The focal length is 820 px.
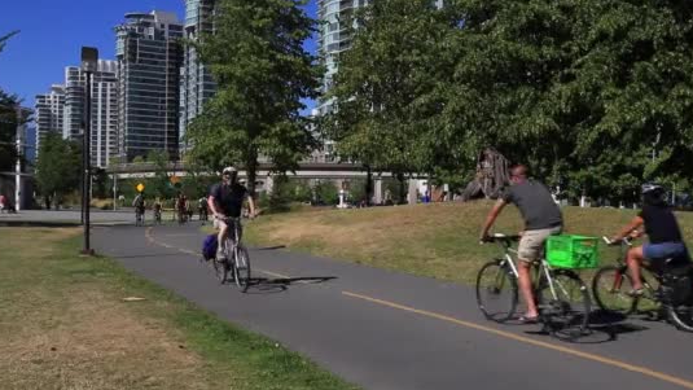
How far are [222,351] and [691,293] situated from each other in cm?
506

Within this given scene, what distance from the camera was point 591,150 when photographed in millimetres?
22506

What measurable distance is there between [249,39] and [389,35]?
5771 millimetres

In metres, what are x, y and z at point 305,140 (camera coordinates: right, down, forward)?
(-1.80, -2.36, 35.77)

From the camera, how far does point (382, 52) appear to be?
33.8 meters

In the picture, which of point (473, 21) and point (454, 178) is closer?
point (473, 21)

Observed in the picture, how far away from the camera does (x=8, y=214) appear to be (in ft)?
205

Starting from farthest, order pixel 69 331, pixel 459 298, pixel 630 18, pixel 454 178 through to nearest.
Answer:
pixel 454 178
pixel 630 18
pixel 459 298
pixel 69 331

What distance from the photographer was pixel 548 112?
2125 centimetres

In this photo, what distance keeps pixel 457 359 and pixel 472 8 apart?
18.6 metres

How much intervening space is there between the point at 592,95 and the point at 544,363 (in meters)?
14.1

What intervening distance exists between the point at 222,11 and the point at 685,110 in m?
22.5

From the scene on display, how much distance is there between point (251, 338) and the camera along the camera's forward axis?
828 cm

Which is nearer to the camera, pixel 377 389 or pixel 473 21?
pixel 377 389

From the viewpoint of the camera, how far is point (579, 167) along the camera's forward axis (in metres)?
29.2

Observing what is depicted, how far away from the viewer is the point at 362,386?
6511 millimetres

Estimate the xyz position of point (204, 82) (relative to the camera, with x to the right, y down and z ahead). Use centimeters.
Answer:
(-1352, -1070, 7802)

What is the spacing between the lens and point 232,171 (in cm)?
1263

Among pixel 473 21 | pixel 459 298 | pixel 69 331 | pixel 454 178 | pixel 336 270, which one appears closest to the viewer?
pixel 69 331

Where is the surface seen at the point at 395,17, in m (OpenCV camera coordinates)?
(2.12, -7.63, 35.52)

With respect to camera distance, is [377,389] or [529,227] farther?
[529,227]

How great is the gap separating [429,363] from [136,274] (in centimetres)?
870

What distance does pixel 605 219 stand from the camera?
18009mm
